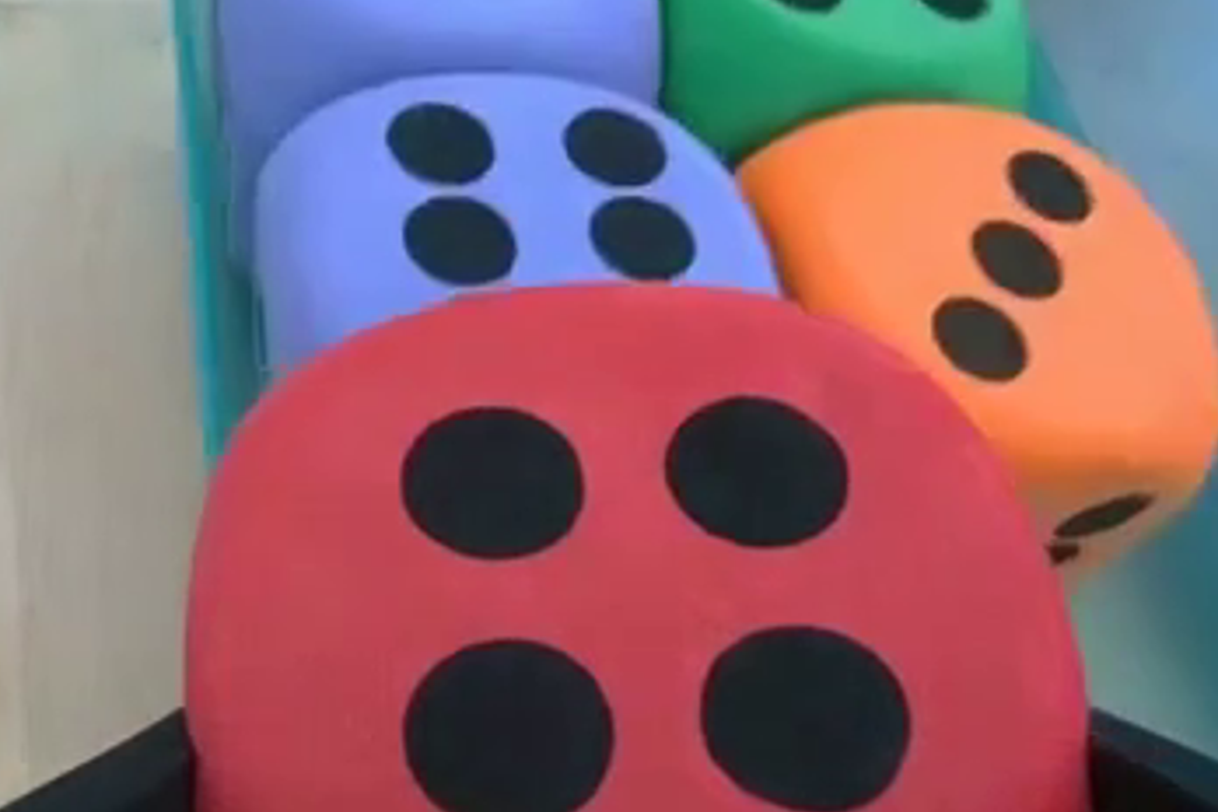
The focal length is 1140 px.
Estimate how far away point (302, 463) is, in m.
0.095
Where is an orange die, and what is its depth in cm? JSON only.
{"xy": [1002, 257], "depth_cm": 18.8}
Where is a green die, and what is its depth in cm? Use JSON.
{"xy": [827, 8], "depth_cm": 20.5}
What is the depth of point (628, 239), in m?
0.173
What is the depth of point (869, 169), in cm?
19.0
